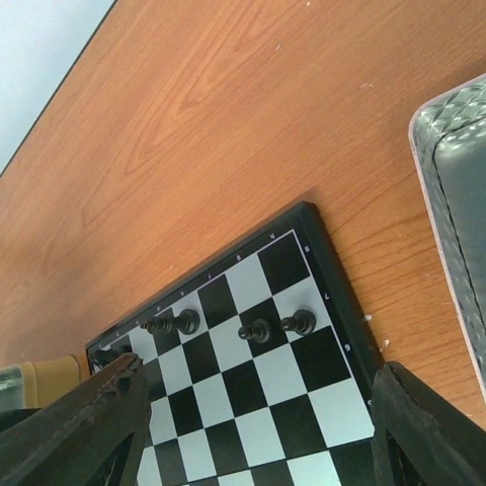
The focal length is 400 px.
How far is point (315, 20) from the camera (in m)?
0.28
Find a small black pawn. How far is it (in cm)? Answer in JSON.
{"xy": [303, 321], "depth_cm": 23.9}
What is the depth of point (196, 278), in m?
0.30
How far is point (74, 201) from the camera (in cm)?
46.6
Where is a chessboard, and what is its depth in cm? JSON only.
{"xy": [257, 349], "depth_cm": 26.3}
